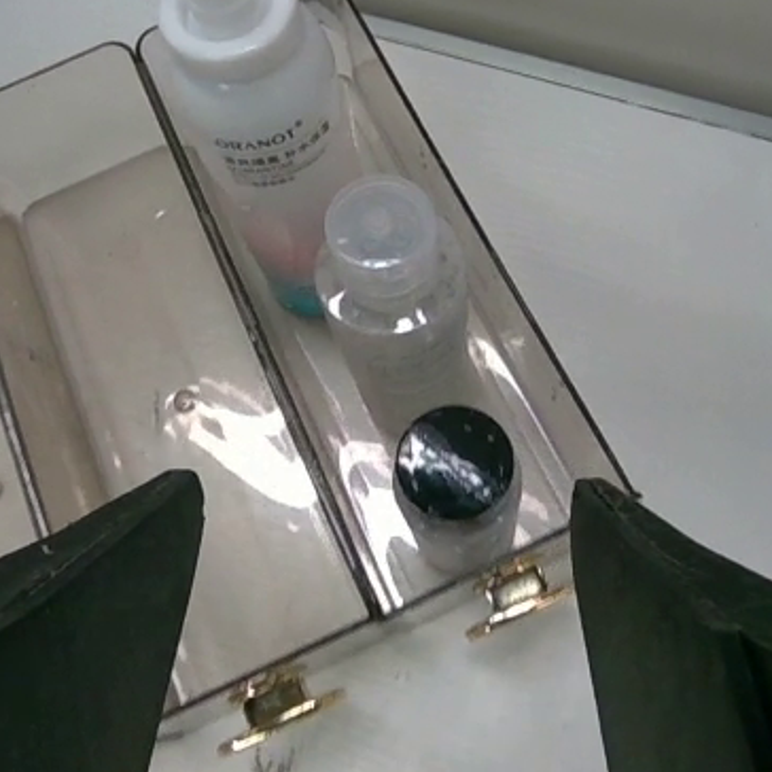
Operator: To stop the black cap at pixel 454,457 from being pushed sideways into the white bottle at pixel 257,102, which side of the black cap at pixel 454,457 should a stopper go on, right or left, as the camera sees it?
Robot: left
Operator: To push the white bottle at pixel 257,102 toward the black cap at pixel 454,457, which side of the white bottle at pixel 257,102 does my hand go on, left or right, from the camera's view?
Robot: left
